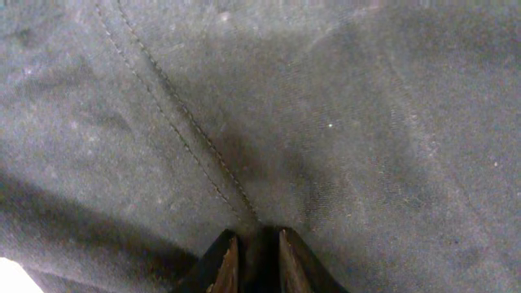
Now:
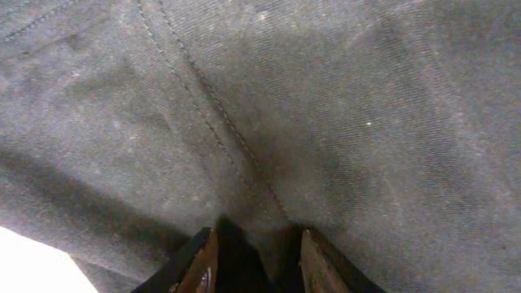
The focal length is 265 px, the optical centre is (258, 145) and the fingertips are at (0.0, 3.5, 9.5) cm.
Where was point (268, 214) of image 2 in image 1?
[238, 215]
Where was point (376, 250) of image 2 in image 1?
[341, 248]
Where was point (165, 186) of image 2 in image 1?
[127, 190]
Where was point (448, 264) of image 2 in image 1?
[407, 259]
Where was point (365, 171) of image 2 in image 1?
[329, 171]
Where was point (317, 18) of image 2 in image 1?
[278, 21]
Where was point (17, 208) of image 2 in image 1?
out of view
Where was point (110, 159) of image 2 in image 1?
[67, 161]
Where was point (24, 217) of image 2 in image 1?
out of view
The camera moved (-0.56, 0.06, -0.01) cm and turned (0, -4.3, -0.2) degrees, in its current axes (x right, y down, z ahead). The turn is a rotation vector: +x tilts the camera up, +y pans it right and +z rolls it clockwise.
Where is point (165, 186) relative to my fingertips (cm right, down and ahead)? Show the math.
Same point in image 1: (127, 190)
Lens distortion: small
Without the rotation = (127, 190) rotated by (0, 4.3, 0.2) degrees = (151, 188)
Shift in x = 151 - 165 = -14 px
Pixels from centre = 151 - 258 = -107 px
Depth = (focal length · move right - pixels from centre · move ahead) / shift = (265 · (-0.56) - (-107) · (-0.01)) / (-14) = (-148.4 - 1.07) / (-14) = -149.47 / (-14) = 10.7 cm
Right of the camera = (x - centre x) · depth / focal length = (165 - 258) · 10.7 / 265 = -3.8 cm
Down from the camera = (y - centre y) · depth / focal length = (186 - 145) · 10.7 / 265 = 1.7 cm
Offset = (right, down, depth) - fingertips = (-3.8, 1.7, 10.7) - (0.0, 3.5, 9.5) = (-3.8, -1.8, 1.2) cm
Would the fingertips close on that exact spot? no
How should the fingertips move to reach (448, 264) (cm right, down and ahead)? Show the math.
Same point in image 1: (407, 259)
Lens distortion: small
Without the rotation = (407, 259) rotated by (0, 4.3, 0.2) degrees = (434, 265)
Shift in x = 434 - 448 = -14 px
Pixels from centre = 434 - 258 = 176 px
Depth = (focal length · move right - pixels from centre · move ahead) / shift = (265 · (-0.56) - 176 · (-0.01)) / (-14) = (-148.4 - (-1.76)) / (-14) = -146.64 / (-14) = 10.5 cm
Right of the camera = (x - centre x) · depth / focal length = (448 - 258) · 10.5 / 265 = 7.5 cm
Down from the camera = (y - centre y) · depth / focal length = (264 - 145) · 10.5 / 265 = 4.7 cm
Offset = (right, down, depth) - fingertips = (7.5, 4.7, 10.5) - (0.0, 3.5, 9.5) = (7.5, 1.2, 1.0) cm
Would the fingertips close on that exact spot? no
